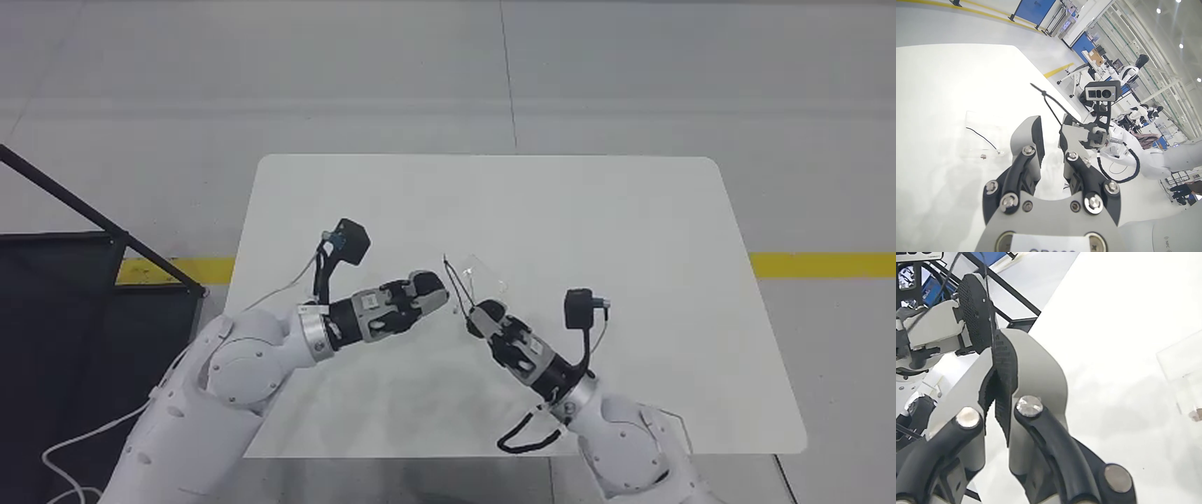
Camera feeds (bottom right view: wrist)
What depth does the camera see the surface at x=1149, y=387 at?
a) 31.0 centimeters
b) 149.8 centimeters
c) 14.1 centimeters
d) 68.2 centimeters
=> a) 31.0 centimeters
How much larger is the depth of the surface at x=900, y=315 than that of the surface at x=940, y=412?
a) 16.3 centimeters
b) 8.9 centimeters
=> b) 8.9 centimeters
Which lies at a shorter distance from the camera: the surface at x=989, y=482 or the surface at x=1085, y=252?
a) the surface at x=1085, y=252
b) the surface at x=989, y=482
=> b) the surface at x=989, y=482
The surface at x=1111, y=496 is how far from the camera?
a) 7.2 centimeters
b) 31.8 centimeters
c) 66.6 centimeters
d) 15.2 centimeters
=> a) 7.2 centimeters
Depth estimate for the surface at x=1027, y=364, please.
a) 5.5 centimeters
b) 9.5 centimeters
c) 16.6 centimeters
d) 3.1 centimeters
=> b) 9.5 centimeters
